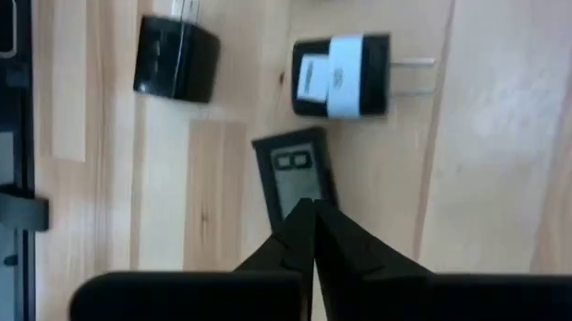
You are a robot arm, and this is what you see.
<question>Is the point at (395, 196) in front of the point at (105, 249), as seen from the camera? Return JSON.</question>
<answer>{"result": true}</answer>
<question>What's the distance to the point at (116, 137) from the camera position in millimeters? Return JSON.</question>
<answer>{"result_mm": 199}</answer>
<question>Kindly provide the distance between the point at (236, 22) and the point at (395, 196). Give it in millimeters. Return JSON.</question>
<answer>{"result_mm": 124}</answer>
